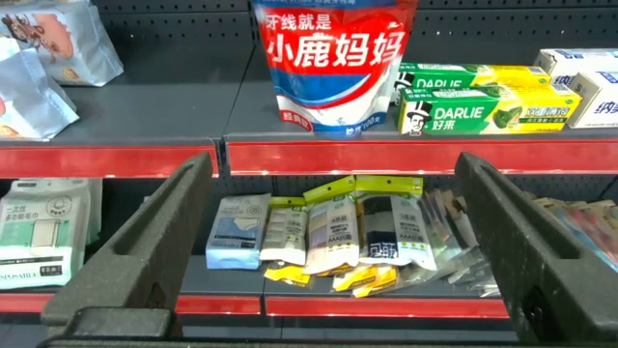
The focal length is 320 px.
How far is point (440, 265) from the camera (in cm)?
69.3
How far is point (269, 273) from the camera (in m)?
0.699
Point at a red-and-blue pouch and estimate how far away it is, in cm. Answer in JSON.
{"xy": [332, 63], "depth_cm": 30.2}
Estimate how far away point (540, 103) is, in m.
0.345
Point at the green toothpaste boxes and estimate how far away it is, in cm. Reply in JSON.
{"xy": [474, 97], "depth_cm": 33.8}
